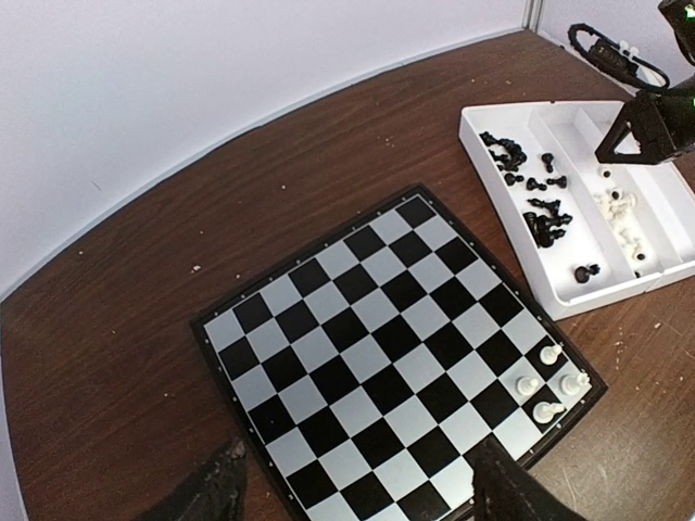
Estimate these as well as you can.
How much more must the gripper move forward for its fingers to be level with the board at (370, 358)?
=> Approx. 0.180 metres.
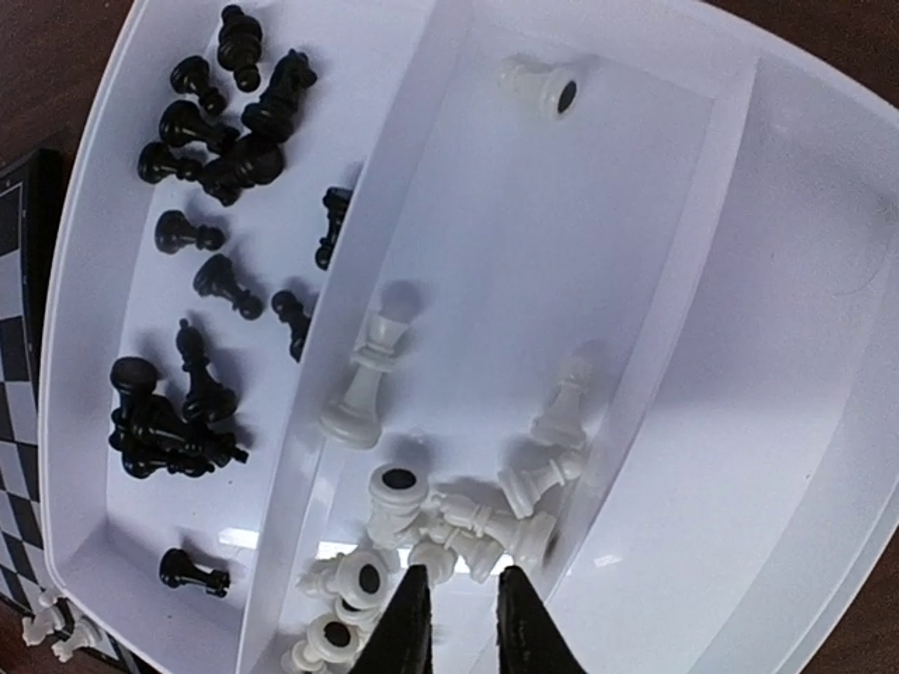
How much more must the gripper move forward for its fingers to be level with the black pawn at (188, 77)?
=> Approx. 0.096 metres.
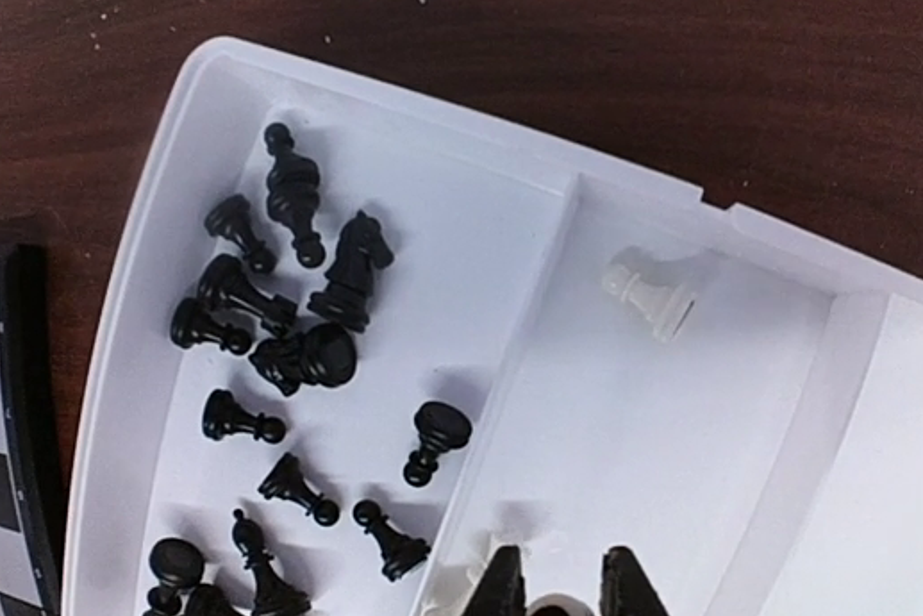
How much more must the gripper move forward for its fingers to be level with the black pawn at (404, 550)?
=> Approx. 0.041 metres.
